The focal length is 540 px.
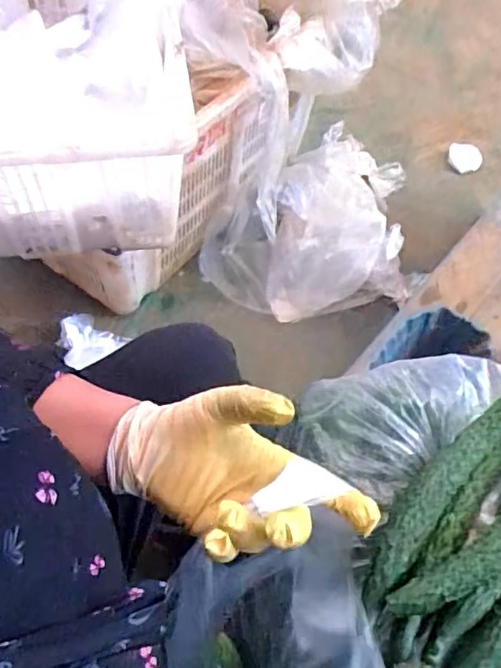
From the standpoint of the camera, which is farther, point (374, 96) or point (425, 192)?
point (374, 96)

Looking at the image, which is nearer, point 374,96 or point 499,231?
point 499,231

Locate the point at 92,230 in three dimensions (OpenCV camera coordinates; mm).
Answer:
(-179, -117, 610)

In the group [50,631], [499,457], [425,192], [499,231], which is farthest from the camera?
[425,192]

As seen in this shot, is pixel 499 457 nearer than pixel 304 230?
Yes

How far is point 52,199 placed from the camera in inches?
21.81

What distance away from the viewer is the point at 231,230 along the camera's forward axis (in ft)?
3.53

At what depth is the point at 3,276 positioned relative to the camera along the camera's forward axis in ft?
3.49

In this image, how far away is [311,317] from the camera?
3.486 feet

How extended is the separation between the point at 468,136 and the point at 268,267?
2.143ft

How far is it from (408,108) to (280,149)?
635 millimetres

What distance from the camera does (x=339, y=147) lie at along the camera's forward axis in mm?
1213

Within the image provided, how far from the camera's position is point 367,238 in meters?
0.98

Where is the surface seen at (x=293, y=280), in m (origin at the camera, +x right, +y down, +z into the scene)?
(0.076, -0.097, 1.026)

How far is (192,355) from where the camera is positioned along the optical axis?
0.53 metres

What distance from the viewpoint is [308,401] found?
0.59 metres

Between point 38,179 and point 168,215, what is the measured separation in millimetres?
143

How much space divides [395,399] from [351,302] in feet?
1.73

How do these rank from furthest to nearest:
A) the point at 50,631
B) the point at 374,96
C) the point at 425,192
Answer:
the point at 374,96, the point at 425,192, the point at 50,631

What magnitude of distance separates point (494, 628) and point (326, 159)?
0.88 meters

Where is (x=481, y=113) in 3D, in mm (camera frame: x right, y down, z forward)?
(548, -527, 1393)

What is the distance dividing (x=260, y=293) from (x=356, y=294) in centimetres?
18.1

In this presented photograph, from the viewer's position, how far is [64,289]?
1092 millimetres
